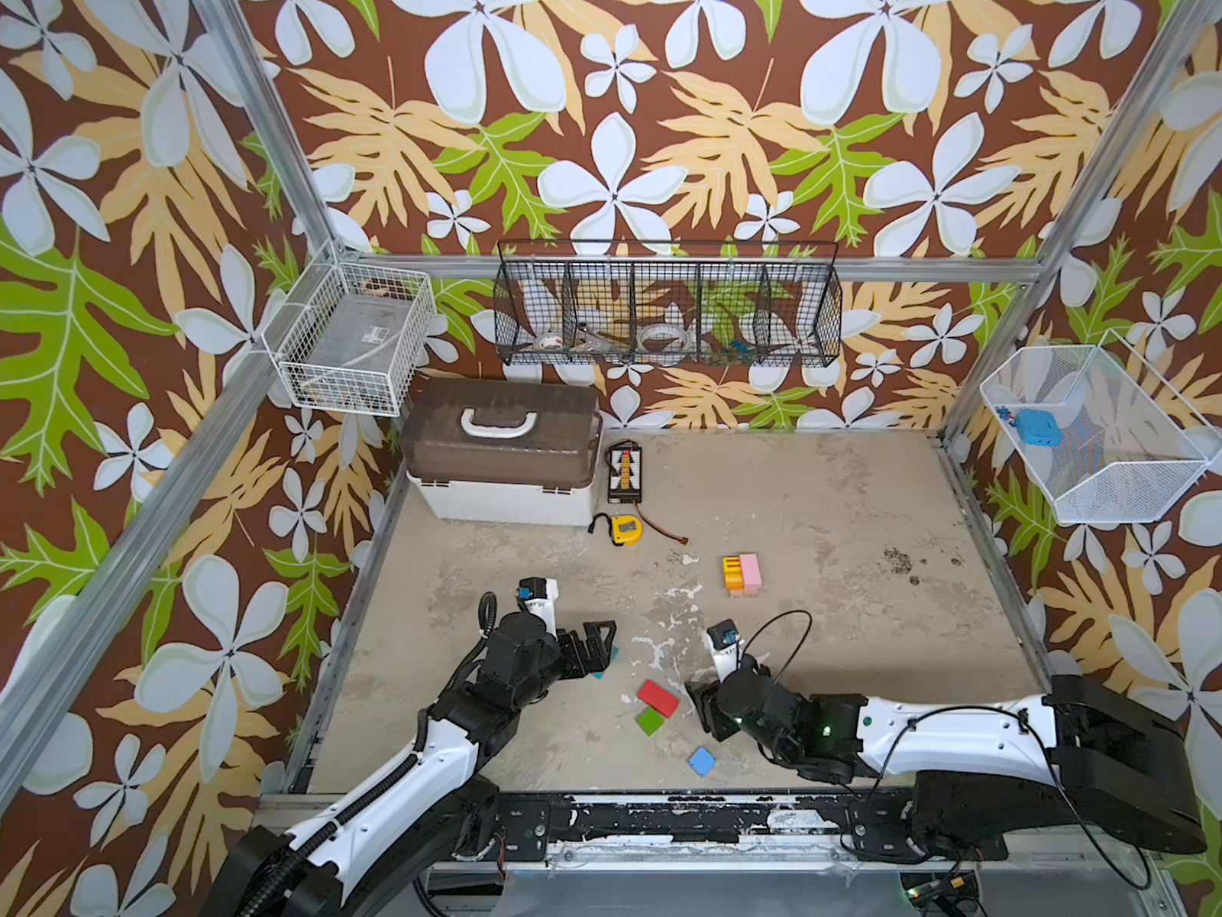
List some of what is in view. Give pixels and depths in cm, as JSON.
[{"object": "red black cable", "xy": [681, 539], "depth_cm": 105.1}, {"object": "black orange battery charger", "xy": [624, 470], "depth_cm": 114.2}, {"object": "brown lid tool box", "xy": [503, 467], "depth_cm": 96.6}, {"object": "blue block", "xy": [703, 762], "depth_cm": 80.8}, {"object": "green block", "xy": [651, 721], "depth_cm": 84.8}, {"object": "yellow tape measure", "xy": [628, 530], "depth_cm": 104.2}]
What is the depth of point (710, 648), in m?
0.734
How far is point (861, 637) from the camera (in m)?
0.938
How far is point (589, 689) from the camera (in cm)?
88.0
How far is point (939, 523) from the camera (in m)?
1.081
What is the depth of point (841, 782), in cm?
58.1
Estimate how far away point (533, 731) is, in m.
0.843
